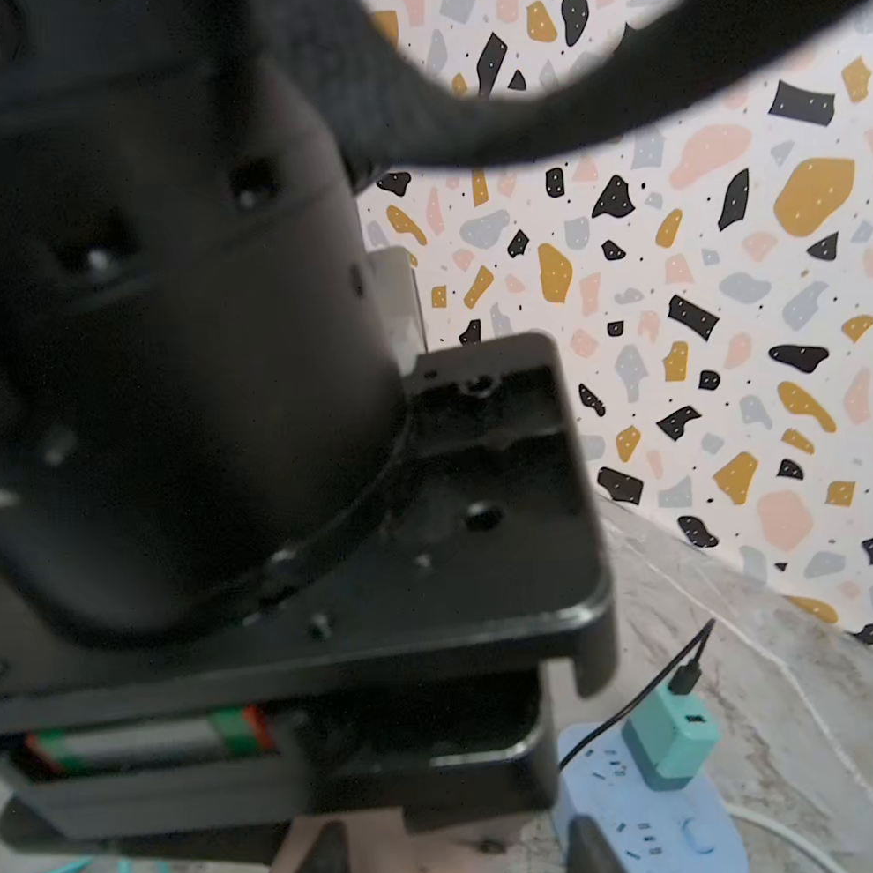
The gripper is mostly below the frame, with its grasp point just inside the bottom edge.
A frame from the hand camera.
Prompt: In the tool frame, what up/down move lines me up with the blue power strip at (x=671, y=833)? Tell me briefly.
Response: Move the gripper 19.7 centimetres down.

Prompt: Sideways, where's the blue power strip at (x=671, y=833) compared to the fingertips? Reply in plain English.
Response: For the blue power strip at (x=671, y=833): 11.0 centimetres to the right.

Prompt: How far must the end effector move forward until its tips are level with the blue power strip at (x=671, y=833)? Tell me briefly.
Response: 15.1 centimetres.

